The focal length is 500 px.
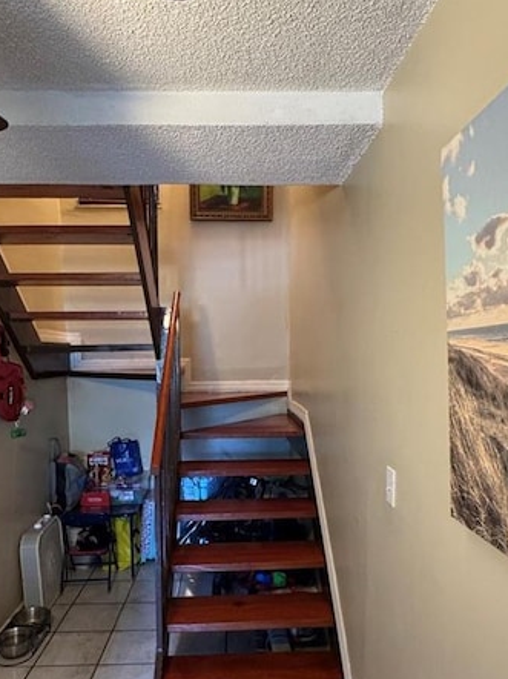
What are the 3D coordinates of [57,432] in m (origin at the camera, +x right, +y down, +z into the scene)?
(-1.54, 0.75, 3.86)

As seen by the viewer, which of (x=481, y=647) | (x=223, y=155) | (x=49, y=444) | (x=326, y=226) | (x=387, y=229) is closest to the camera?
(x=481, y=647)

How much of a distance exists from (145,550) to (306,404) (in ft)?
5.85

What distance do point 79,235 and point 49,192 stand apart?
0.27 metres

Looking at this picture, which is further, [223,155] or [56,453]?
[56,453]

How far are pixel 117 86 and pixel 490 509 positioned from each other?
4.98 feet

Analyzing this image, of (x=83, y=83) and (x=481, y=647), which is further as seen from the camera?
(x=83, y=83)

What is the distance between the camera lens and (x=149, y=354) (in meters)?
3.73

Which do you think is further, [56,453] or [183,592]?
[56,453]

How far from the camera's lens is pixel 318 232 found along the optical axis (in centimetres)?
279

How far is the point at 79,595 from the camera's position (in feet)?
10.7

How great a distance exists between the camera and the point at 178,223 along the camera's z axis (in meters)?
4.17

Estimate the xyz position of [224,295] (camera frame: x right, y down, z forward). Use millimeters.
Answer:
(-239, -325, 4153)

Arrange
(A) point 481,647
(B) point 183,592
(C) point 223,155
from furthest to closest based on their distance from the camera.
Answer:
(B) point 183,592
(C) point 223,155
(A) point 481,647

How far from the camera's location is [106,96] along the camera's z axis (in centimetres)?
162

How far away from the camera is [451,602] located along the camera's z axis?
3.49 feet

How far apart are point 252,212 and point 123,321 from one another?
1.39 m

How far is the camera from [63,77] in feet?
5.06

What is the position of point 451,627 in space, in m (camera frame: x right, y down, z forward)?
(0.45, 0.65, 1.06)

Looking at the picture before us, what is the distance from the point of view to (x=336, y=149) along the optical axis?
6.01 feet

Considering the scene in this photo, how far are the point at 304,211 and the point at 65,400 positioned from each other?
2.42m

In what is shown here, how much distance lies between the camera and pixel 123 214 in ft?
12.3

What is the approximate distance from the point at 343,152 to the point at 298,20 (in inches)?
23.6
